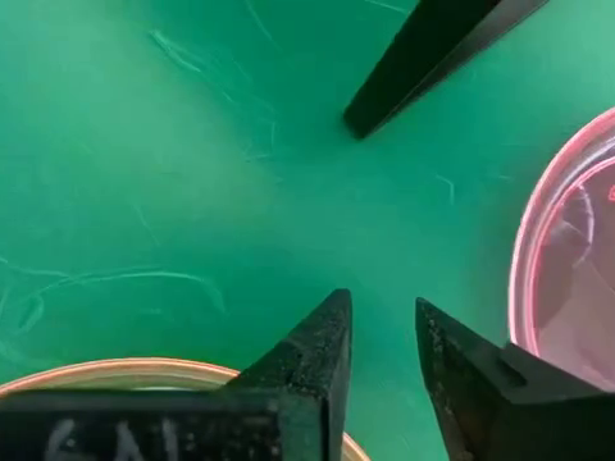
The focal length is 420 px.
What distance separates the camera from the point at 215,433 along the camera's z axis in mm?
37

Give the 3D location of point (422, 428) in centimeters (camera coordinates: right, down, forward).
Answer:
(3.6, 6.2, 12.7)

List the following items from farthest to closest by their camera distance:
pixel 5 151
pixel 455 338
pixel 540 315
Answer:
pixel 540 315 > pixel 5 151 > pixel 455 338

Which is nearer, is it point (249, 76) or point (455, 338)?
point (455, 338)

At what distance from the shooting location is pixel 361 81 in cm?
13.3

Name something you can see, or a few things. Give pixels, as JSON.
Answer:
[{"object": "amber plate", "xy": [119, 383]}]

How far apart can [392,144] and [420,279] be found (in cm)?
4.5

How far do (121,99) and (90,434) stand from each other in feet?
0.340

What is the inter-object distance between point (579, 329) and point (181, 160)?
14.2 cm

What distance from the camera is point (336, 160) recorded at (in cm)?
13.0

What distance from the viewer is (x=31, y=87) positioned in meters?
0.116

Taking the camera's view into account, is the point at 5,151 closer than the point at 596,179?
Yes

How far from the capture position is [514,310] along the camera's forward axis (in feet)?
0.443

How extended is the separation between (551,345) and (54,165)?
0.162 metres

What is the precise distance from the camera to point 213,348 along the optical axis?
118 millimetres

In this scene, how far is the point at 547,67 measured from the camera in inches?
5.81

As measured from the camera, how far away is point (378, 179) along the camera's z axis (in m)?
0.132

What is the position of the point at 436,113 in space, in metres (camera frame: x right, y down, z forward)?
(0.044, -0.040, 0.137)
